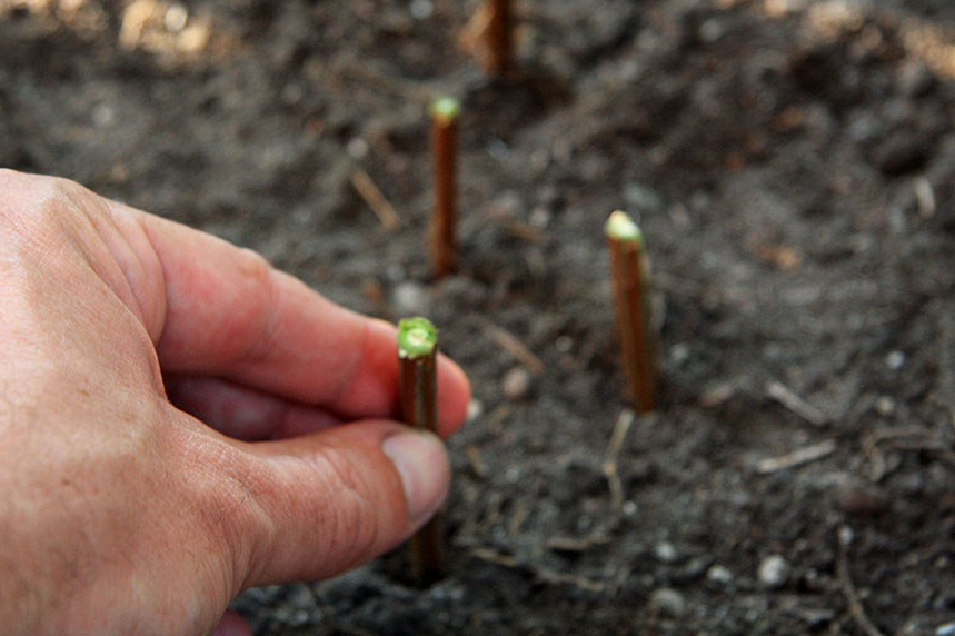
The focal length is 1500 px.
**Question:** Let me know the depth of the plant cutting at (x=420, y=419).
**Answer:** 364 millimetres

